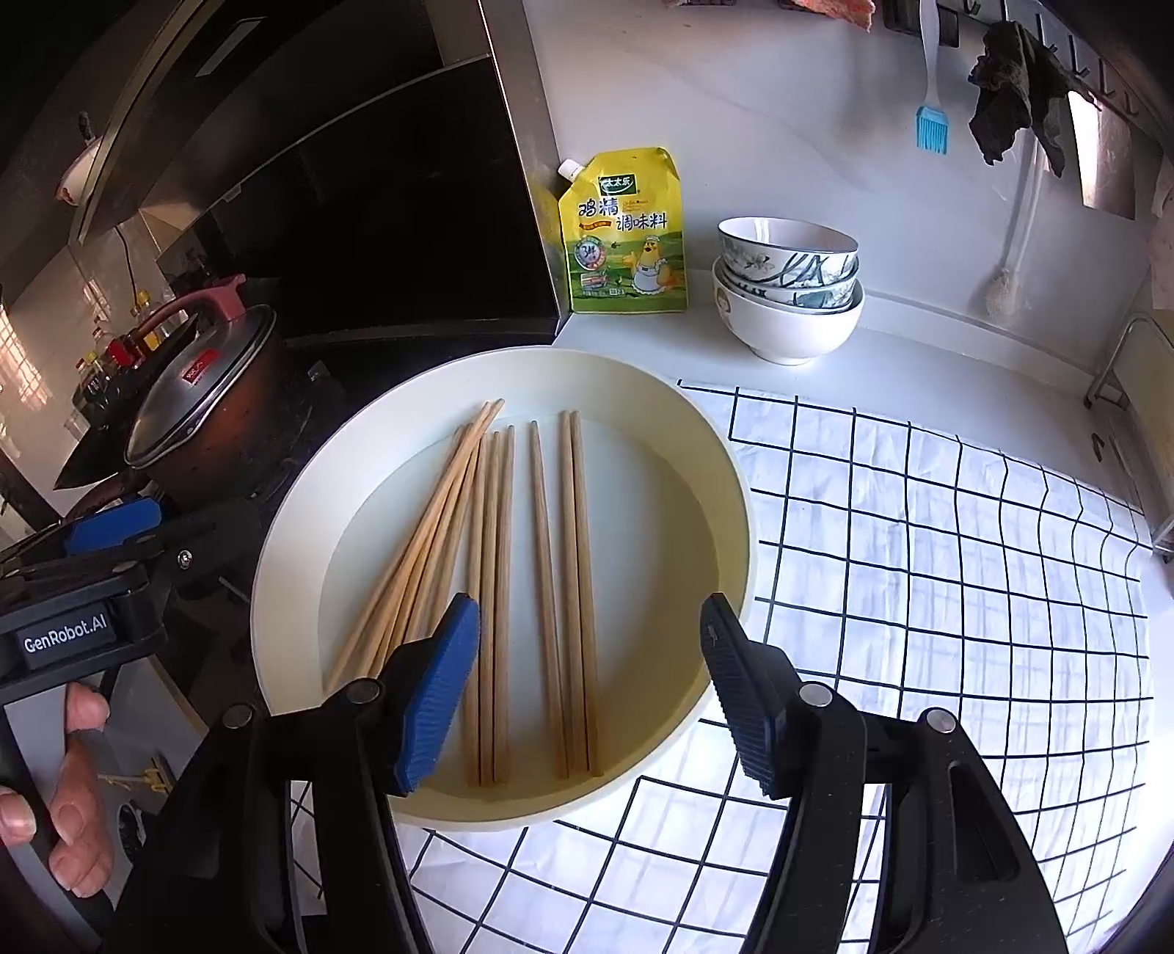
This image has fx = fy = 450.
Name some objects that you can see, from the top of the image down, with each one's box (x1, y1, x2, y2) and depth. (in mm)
yellow seasoning pouch: [559, 148, 687, 313], 383 mm
patterned ceramic bowl: [719, 216, 858, 288], 259 mm
patterned ceramic bowl: [718, 258, 858, 313], 281 mm
patterned ceramic bowl: [713, 263, 866, 365], 317 mm
wooden chopstick: [327, 399, 504, 692], 252 mm
wooden chopstick: [570, 410, 602, 776], 222 mm
wooden chopstick: [560, 412, 588, 771], 195 mm
wooden chopstick: [531, 421, 569, 779], 208 mm
wooden chopstick: [492, 426, 515, 784], 193 mm
wooden chopstick: [478, 432, 501, 785], 285 mm
wooden chopstick: [464, 436, 490, 786], 215 mm

